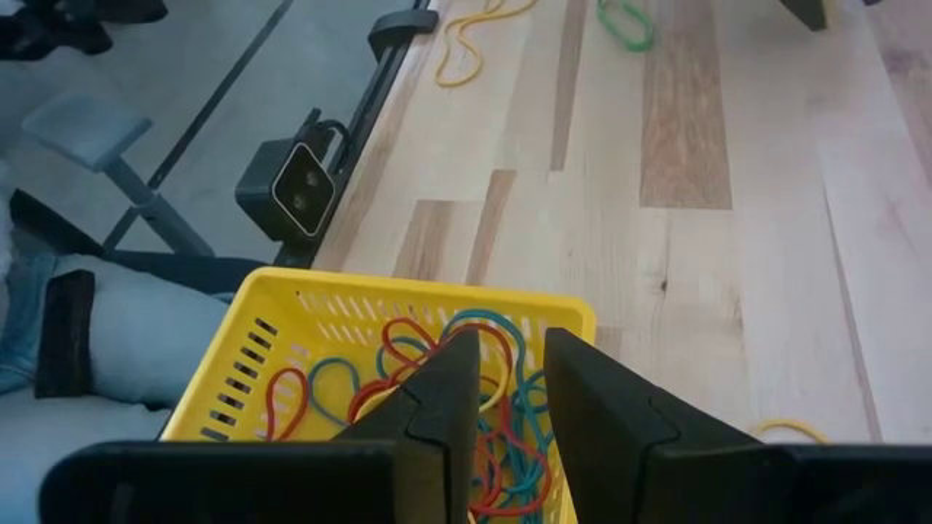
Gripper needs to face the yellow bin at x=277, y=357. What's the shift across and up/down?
You'd go 99 millimetres left and 62 millimetres down.
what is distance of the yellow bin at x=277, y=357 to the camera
220 millimetres from the camera.
